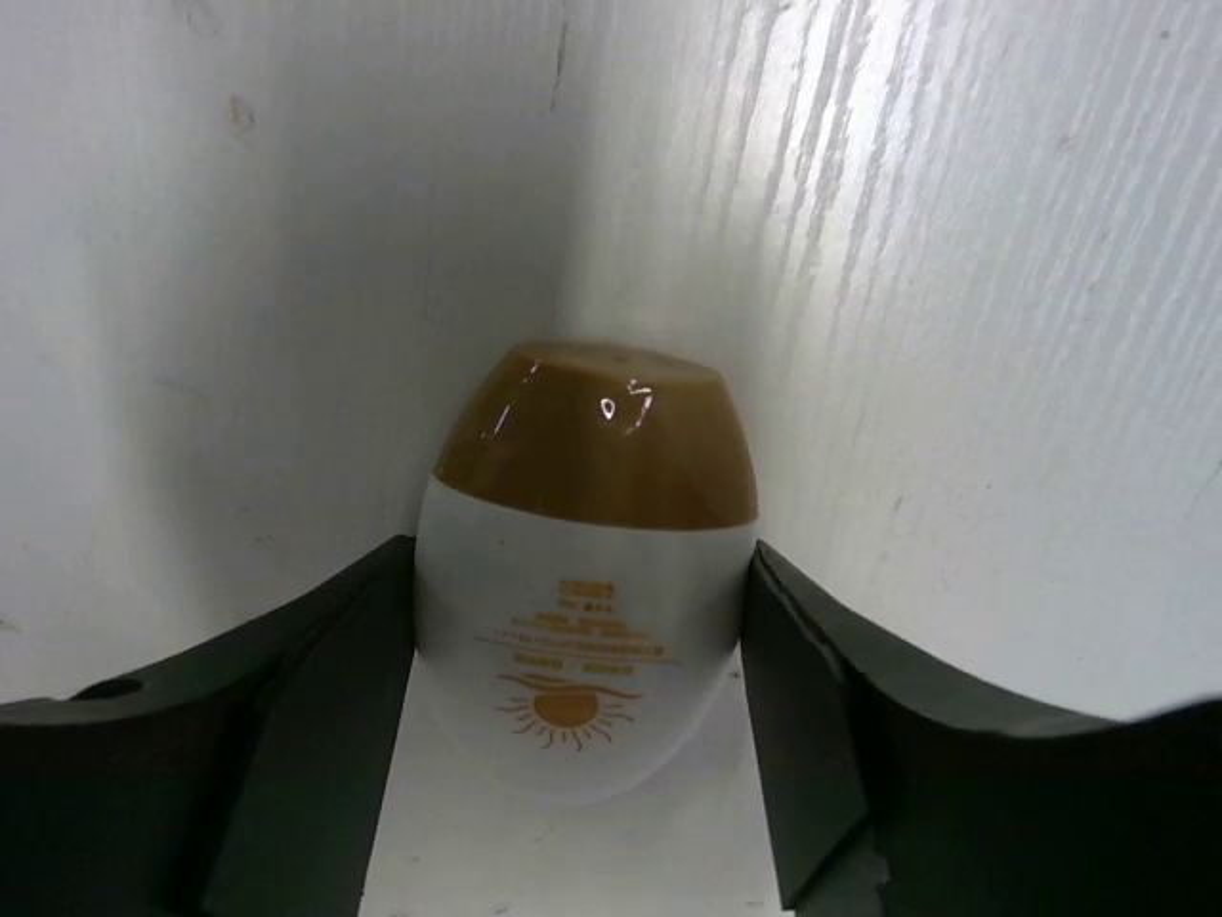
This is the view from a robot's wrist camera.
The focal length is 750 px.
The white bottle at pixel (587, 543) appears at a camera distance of 12 cm.
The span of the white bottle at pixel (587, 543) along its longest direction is 8 cm.
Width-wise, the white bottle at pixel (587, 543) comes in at 6 cm.
